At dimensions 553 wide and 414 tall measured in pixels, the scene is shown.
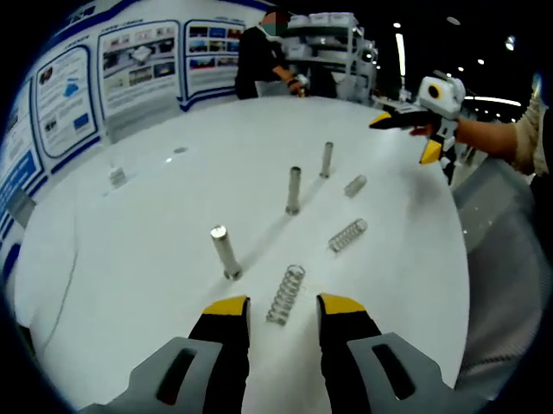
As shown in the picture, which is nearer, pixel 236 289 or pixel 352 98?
pixel 236 289

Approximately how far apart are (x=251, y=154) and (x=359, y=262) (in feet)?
0.912

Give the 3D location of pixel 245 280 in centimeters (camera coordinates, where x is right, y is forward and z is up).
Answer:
(-3.0, 15.2, -6.2)

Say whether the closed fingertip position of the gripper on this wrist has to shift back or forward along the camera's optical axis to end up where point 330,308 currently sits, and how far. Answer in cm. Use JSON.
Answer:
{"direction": "back", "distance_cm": 3.1}

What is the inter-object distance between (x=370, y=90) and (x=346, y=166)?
3475 millimetres

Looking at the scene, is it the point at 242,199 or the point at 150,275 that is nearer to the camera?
the point at 150,275

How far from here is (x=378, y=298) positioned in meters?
0.136

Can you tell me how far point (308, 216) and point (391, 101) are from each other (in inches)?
240.80

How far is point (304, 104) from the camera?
2.985ft

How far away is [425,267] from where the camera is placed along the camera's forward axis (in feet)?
0.507

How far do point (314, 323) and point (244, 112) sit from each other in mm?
788

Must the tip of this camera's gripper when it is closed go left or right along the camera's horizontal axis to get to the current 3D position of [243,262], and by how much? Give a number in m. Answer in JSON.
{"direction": "left", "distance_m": 0.038}

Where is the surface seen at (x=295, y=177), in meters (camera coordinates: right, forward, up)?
(0.017, 0.185, 0.035)

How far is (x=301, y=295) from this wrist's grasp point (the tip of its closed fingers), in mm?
34

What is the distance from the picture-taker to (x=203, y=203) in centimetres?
23.1

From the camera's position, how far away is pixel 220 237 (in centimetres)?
11.7

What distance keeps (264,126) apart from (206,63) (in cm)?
205.0

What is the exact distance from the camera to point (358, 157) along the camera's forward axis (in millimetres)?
359

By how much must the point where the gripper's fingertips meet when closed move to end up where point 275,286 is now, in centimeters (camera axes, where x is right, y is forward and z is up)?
(-0.7, 3.4, -0.7)

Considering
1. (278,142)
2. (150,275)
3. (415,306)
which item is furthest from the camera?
(278,142)

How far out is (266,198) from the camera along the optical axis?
0.789 feet

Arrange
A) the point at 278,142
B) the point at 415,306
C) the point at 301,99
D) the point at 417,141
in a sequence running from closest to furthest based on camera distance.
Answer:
the point at 415,306 < the point at 278,142 < the point at 417,141 < the point at 301,99

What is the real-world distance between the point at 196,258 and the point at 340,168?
272 millimetres

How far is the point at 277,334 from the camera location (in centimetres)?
11.7

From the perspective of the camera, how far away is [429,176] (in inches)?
13.01

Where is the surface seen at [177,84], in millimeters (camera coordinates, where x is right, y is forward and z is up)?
(-1146, 1458, 1418)

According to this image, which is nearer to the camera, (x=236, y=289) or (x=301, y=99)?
(x=236, y=289)
